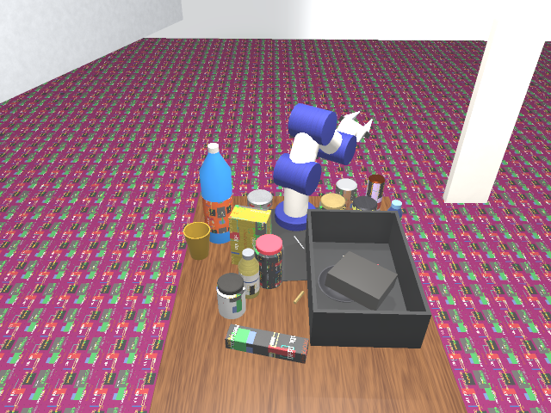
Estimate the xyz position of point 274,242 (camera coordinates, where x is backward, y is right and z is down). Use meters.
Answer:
(-1.142, -0.003, 0.092)

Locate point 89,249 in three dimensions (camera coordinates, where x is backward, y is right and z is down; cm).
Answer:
(-231.5, -96.4, 22.6)

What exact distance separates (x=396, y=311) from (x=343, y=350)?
163 mm

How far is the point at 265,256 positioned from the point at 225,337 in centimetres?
21.8

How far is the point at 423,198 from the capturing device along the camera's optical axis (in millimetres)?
2717

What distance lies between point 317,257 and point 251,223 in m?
0.25

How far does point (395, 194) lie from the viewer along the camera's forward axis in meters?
2.75

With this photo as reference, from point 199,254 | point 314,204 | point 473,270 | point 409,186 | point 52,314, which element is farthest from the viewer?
point 409,186

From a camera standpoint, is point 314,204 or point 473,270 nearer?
point 314,204

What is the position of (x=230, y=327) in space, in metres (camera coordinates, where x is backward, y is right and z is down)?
(-1.053, -0.107, 0.286)

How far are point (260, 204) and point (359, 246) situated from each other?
34.8 cm

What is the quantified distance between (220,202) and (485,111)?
5.623ft

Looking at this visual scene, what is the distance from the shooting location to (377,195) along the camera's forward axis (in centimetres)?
141.1

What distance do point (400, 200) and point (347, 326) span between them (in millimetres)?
1820

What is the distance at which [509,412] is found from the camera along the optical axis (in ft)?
5.35

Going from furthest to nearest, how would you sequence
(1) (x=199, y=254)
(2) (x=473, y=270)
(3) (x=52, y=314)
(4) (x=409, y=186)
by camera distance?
(4) (x=409, y=186) → (2) (x=473, y=270) → (3) (x=52, y=314) → (1) (x=199, y=254)

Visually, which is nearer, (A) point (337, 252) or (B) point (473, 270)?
(A) point (337, 252)

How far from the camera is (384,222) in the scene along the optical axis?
129.9cm

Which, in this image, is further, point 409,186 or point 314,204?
point 409,186

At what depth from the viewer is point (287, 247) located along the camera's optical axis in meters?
1.33

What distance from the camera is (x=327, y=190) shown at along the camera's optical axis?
277.5cm

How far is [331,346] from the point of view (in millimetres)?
1054

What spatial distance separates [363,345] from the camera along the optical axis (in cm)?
104.9
